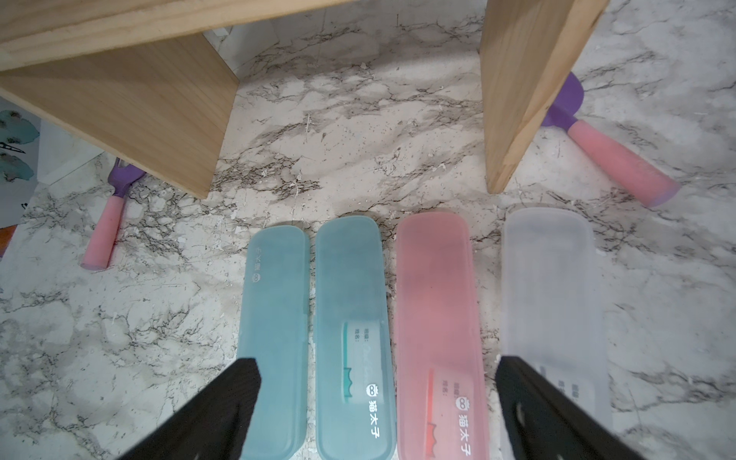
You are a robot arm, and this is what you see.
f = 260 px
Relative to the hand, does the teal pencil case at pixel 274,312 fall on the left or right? Left
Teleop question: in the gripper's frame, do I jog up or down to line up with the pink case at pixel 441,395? Down
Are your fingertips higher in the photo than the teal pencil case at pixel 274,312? No
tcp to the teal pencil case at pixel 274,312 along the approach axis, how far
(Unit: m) Approx. 0.151 m
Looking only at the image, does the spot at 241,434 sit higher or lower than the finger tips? Lower
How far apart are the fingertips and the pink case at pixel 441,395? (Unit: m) Approx. 0.168 m
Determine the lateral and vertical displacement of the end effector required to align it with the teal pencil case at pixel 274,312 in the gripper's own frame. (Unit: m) Left: 0.106 m and down: 0.115 m
